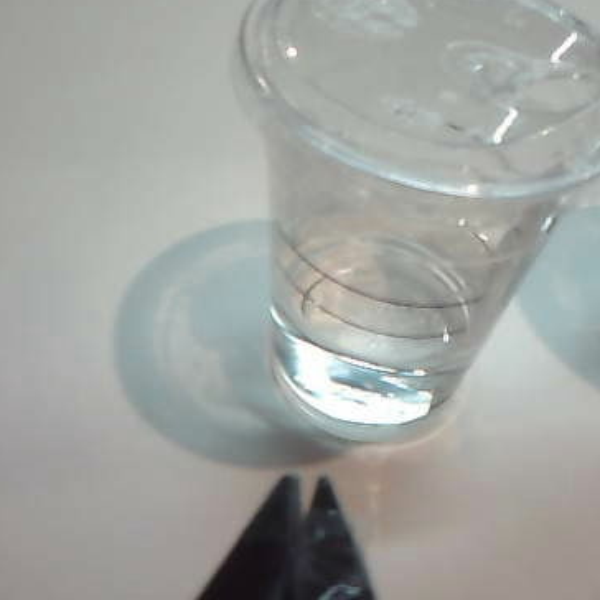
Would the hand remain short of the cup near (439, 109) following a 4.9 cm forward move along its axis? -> Yep.
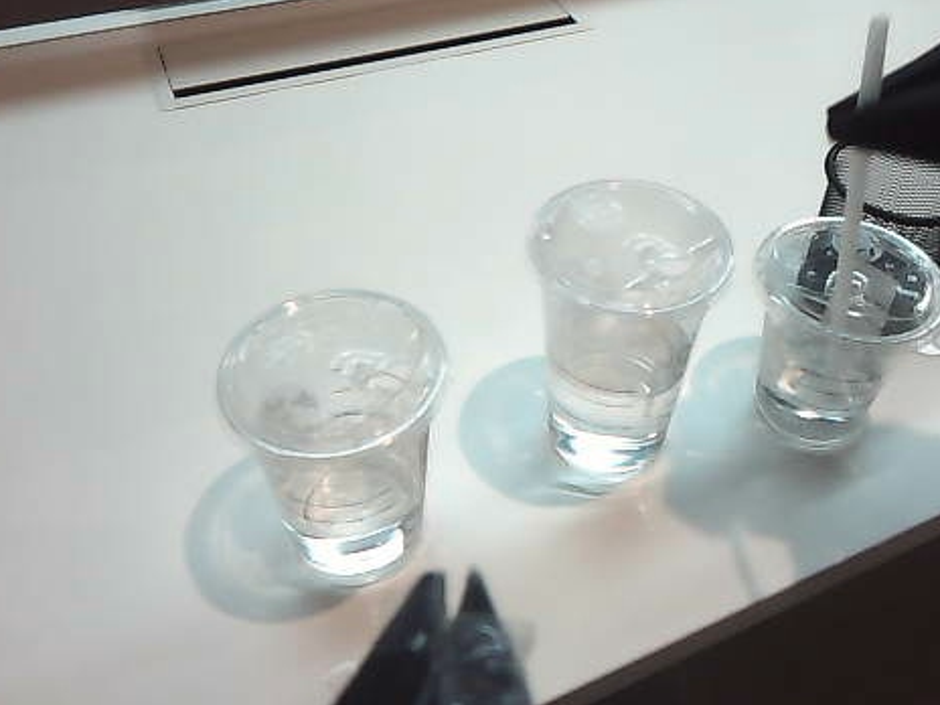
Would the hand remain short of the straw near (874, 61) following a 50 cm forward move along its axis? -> Nope.
